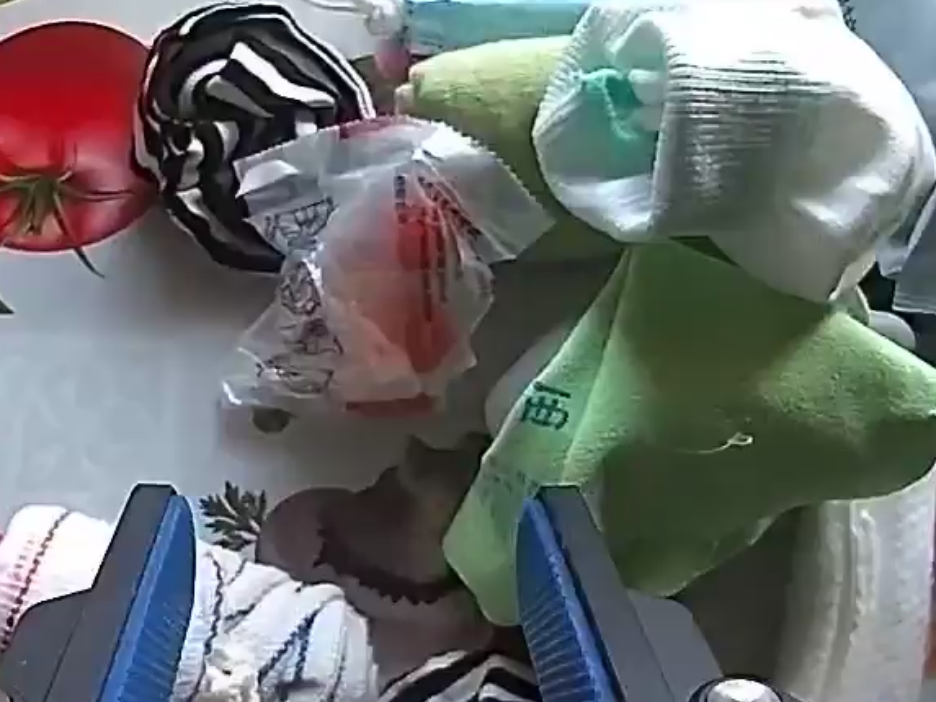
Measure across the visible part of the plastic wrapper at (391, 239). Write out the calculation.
Physical span: about 6.4 cm
Edge pixels: (381, 411), (399, 118)
Apparent span = sqrt((399 - 381)^2 + (411 - 118)^2) = 294 px
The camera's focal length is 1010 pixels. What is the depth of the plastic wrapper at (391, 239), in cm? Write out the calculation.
Depth = focal length * physical span / apparent span = 1010 * 6.4 / 294 = 22.0 cm
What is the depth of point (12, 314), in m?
0.24
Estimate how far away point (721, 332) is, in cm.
18.0
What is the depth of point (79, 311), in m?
0.24
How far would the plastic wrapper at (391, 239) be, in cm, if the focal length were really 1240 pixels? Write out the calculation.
Depth = focal length * physical span / apparent span = 1240 * 6.4 / 294 = 27.0 cm
